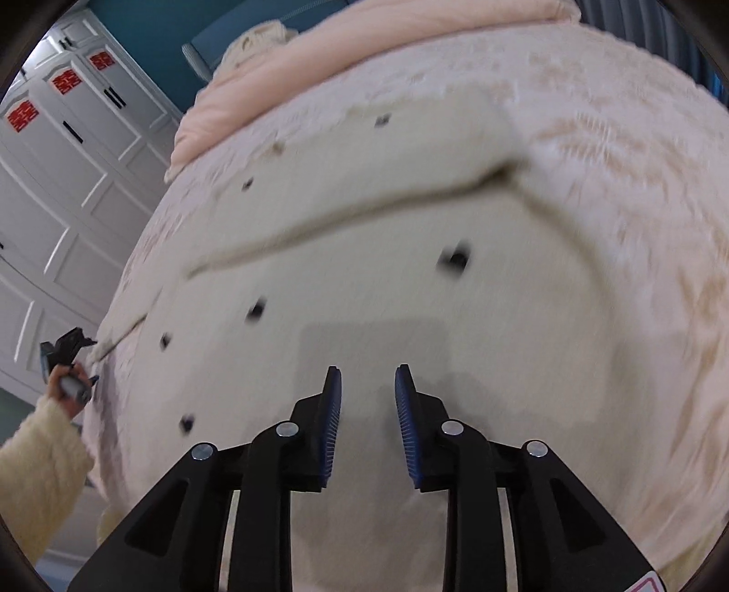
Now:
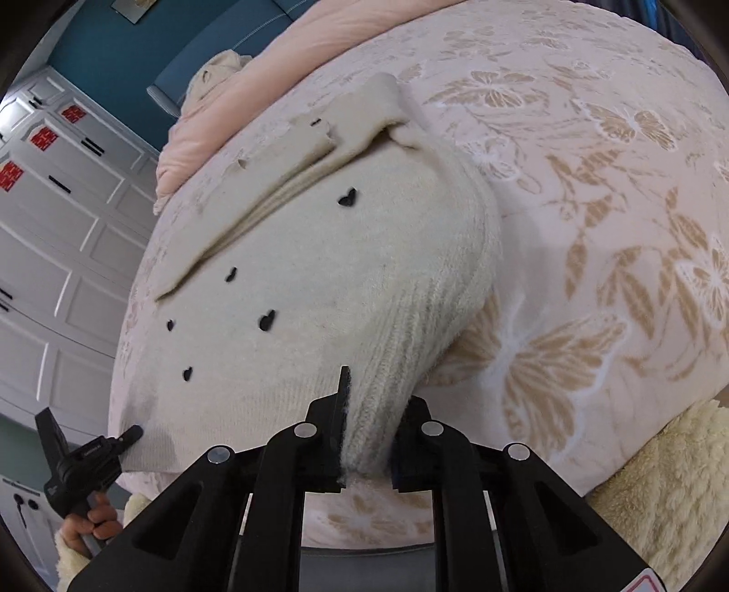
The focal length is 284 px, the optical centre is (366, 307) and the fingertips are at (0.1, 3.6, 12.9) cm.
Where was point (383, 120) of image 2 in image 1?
[506, 155]
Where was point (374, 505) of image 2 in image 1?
out of view
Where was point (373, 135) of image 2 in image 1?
[489, 171]
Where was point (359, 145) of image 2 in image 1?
[469, 179]
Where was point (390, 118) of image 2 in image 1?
[514, 155]
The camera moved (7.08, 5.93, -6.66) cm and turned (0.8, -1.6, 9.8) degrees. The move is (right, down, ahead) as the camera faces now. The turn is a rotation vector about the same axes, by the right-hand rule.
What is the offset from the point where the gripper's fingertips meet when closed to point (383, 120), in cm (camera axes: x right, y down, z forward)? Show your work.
Match in image 1: (506, 155)
Lens distortion: too large to triangulate
Depth by eye ≈ 24.0 cm
Right of the camera ≈ 1.7 cm
Down from the camera ≈ -18.8 cm
Offset = (right, down, depth) − fingertips = (1.7, -18.8, 24.0) − (0.1, 3.6, 12.9) = (1.6, -22.4, 11.1) cm
Between the fingers? no
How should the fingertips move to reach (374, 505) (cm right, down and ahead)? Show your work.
Match in image 1: out of view, so can't triangulate
Depth by eye ≈ 14.4 cm
Right of the camera ≈ 0.5 cm
Down from the camera ≈ 12.3 cm
Offset = (right, down, depth) − fingertips = (0.5, 12.3, 14.4) − (0.1, 3.6, 12.9) = (0.4, 8.7, 1.5) cm
Between the fingers? no
